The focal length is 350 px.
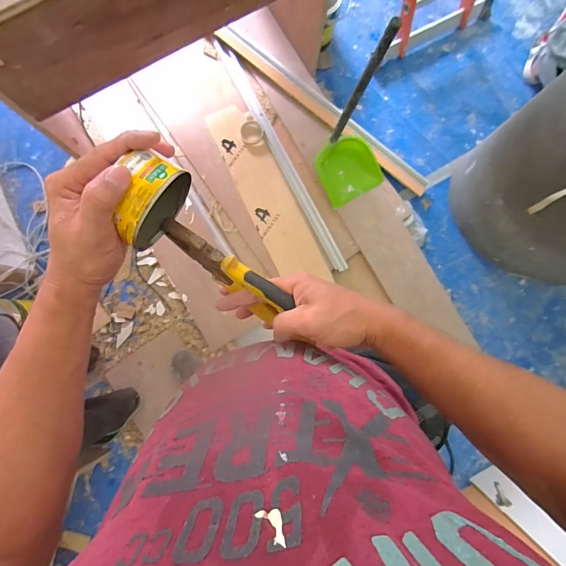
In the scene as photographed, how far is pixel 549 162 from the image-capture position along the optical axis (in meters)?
0.902

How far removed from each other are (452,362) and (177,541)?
0.254 metres

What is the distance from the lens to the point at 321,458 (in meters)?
0.231

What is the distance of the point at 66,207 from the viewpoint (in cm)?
28.3

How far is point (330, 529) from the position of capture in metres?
0.181

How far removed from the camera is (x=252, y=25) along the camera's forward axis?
4.275 feet

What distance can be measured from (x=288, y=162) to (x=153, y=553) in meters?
1.279

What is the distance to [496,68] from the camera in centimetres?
138.6

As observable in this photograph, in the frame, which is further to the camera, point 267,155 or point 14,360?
point 267,155

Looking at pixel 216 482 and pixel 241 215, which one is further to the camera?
pixel 241 215

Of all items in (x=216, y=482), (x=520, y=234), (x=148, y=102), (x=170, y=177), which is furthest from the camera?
(x=148, y=102)

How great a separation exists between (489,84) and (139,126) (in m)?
1.345

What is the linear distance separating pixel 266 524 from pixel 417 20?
1802mm

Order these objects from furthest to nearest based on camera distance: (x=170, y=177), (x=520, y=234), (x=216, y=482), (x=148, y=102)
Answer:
(x=148, y=102), (x=520, y=234), (x=170, y=177), (x=216, y=482)

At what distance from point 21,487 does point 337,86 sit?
1544 millimetres

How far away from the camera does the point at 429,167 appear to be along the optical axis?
138.2cm

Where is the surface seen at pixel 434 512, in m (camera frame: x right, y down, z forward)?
(0.084, 0.127, 0.194)

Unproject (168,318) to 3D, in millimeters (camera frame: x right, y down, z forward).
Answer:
(-423, 132, 1295)

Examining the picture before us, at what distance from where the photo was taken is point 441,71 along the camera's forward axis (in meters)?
1.407

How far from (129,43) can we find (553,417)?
103.4 cm

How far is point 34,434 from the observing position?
286mm

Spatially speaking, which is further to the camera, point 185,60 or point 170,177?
point 185,60

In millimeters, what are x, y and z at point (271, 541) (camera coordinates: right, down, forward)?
(-6, 136, 185)
